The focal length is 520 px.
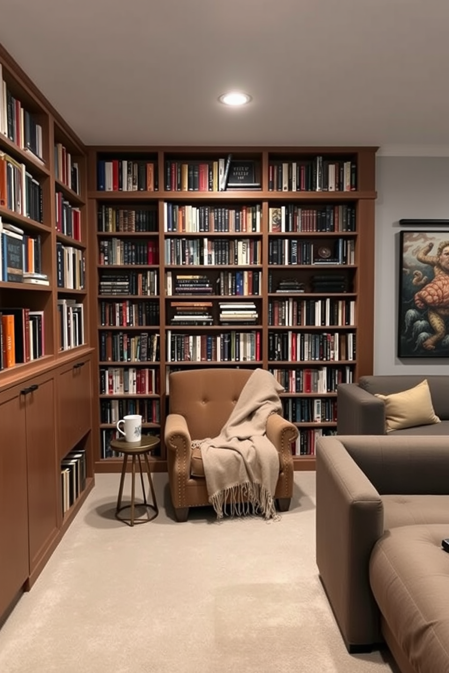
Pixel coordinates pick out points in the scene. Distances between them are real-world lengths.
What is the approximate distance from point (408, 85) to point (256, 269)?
5.68 feet

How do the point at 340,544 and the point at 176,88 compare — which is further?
the point at 176,88

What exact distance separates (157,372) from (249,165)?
1.78 m

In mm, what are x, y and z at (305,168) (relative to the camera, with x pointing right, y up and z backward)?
(627, 1301, -3984)

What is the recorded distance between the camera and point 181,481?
3084 millimetres

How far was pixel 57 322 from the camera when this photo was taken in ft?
9.80

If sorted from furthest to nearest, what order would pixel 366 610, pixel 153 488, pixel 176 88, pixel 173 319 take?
pixel 173 319 → pixel 153 488 → pixel 176 88 → pixel 366 610

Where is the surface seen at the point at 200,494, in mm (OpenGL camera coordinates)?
(-147, -958, -3129)

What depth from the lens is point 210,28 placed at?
2.15m

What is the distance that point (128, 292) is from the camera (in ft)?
13.3

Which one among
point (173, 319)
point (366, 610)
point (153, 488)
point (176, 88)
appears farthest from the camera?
point (173, 319)

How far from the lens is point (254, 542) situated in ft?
9.51

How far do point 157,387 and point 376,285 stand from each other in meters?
1.93

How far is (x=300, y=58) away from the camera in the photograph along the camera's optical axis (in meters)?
2.43

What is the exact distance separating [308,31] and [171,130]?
4.91 ft

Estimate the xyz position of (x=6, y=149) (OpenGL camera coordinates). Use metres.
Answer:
(-1.03, 0.88, -2.43)

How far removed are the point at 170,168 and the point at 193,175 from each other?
0.60 ft

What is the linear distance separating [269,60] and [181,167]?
62.5 inches

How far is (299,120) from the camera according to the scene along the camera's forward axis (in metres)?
3.29

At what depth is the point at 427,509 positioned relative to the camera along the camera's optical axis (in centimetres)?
218

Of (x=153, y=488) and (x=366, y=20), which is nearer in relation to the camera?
(x=366, y=20)

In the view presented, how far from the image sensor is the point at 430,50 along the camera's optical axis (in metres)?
2.36

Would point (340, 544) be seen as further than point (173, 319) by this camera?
No
